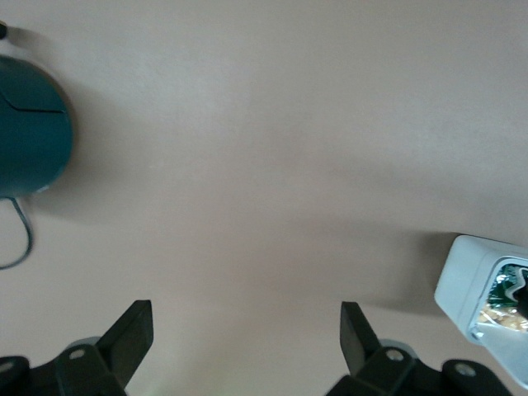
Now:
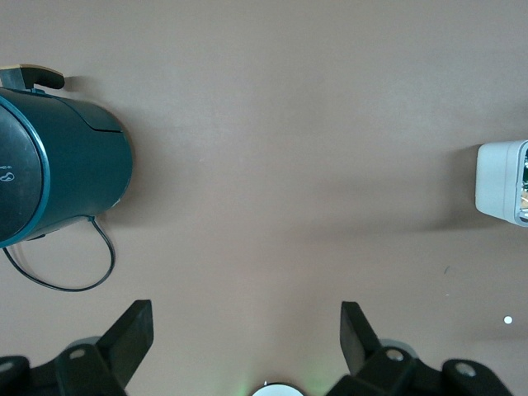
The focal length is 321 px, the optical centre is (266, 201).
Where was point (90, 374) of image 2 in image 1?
on the gripper
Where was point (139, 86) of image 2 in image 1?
[99, 63]
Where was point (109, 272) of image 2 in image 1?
[22, 258]
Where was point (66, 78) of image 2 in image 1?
[11, 28]
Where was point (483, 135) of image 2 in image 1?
[465, 224]
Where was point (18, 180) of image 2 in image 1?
out of view
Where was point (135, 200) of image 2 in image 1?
[68, 190]
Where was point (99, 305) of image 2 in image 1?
[4, 289]
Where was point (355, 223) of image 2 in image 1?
[302, 277]
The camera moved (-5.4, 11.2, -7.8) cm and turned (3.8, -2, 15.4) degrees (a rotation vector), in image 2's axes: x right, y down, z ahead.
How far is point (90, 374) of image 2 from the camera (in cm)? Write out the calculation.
In image 1: it moves with the camera, so can't triangulate
Depth by eye: about 9.2 cm
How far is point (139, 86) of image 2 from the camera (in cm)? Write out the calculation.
In image 1: (99, 63)
Lens distortion: small
With the camera's turn undone = (99, 63) rotated by (-3.8, 2, -15.4) degrees = (90, 135)
Disparity in x = 90 - 139 = -49 px
Pixels from centre = 90 - 266 = -176 px
Depth = (focal length * move right - pixels from centre * move ahead) / disparity = (321 * (-5.4) - (-176) * (-7.8)) / (-49) = (-1733.4 - 1372.8) / (-49) = -3106.2 / (-49) = 63.4 cm
